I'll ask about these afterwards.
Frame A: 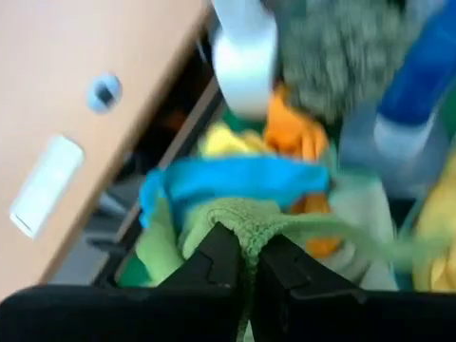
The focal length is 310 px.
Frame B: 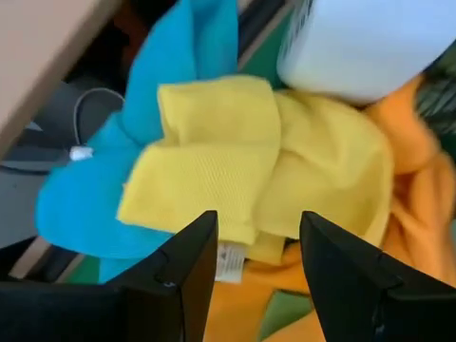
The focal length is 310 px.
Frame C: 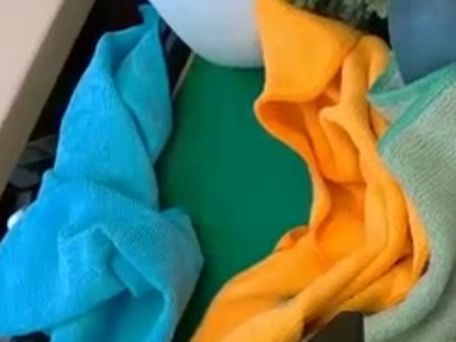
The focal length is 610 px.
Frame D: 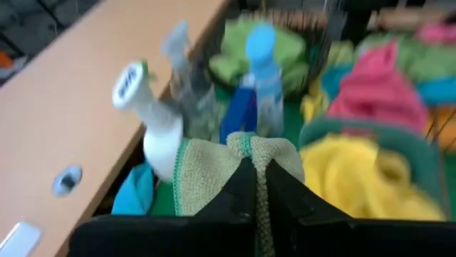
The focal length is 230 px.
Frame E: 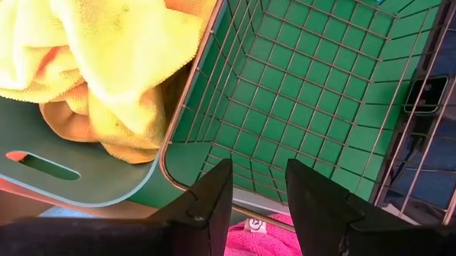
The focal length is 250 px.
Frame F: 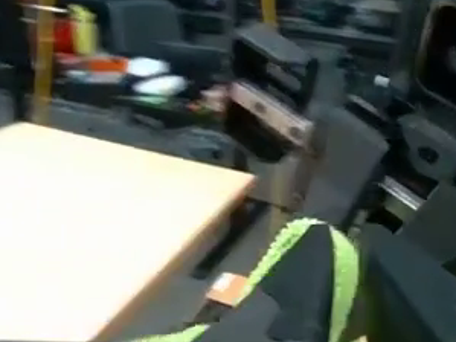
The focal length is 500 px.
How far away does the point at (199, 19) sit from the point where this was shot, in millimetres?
3664 millimetres

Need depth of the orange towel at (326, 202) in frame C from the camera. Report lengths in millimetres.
354 millimetres

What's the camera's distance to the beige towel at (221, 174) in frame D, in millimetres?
115 millimetres

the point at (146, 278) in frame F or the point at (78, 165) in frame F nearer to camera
the point at (146, 278) in frame F

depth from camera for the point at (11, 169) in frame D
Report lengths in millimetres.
608 millimetres

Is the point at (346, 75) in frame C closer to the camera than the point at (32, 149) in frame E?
no

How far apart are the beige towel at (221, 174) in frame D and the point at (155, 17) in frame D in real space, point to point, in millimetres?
1017 millimetres

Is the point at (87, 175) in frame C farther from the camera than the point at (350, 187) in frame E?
yes

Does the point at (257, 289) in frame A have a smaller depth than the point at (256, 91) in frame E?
yes

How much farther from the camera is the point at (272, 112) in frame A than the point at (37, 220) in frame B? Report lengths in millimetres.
161 millimetres

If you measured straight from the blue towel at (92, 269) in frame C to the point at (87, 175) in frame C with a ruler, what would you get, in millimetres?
75 millimetres

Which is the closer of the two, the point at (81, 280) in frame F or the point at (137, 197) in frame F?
the point at (81, 280) in frame F

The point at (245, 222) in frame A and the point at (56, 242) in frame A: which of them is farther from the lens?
the point at (56, 242) in frame A

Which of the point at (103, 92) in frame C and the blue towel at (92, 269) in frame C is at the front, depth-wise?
the blue towel at (92, 269) in frame C

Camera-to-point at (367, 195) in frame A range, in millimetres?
297 millimetres

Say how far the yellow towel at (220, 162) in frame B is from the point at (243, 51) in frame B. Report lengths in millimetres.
122 millimetres

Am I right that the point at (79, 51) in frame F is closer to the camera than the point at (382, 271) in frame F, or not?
no

